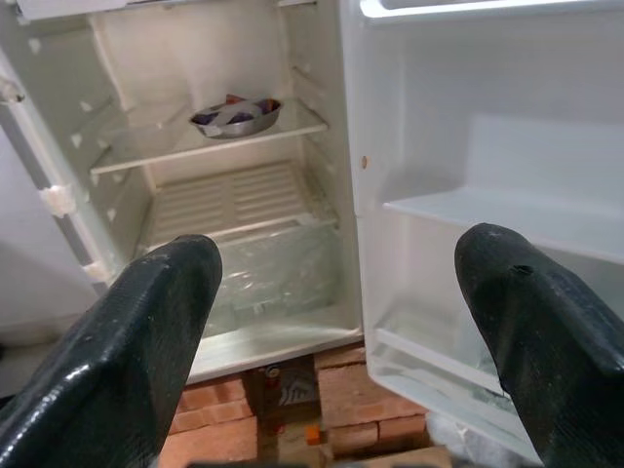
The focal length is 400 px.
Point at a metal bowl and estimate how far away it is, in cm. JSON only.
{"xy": [250, 124], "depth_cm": 64.2}
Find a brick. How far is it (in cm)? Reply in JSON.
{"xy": [349, 439], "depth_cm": 78.5}
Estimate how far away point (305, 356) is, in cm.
86.0
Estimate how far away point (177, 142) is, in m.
0.650
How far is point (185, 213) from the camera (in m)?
0.800
